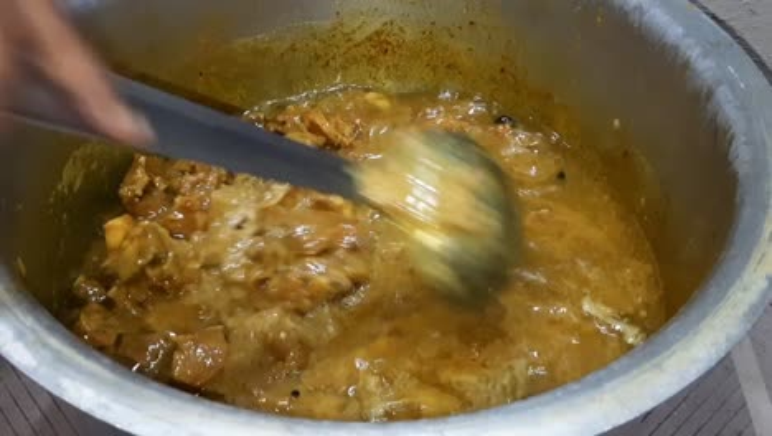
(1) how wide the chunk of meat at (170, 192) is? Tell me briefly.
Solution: Roughly 48 mm.
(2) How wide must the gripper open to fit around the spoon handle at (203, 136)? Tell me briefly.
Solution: Probably around 26 mm.
